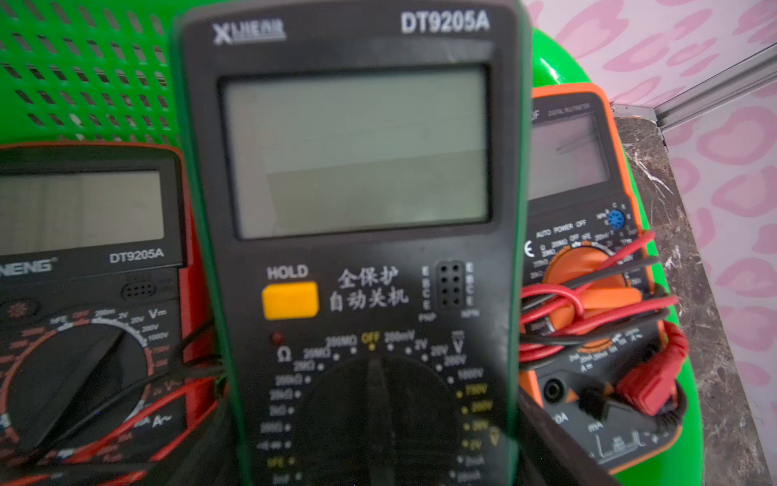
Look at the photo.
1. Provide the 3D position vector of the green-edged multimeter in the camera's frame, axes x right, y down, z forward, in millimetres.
(-5, -11, 62)
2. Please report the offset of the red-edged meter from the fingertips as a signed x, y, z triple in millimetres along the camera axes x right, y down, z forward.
(-130, -46, 24)
